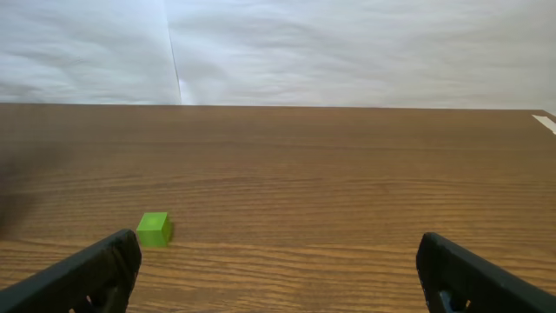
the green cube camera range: 29.2 cm
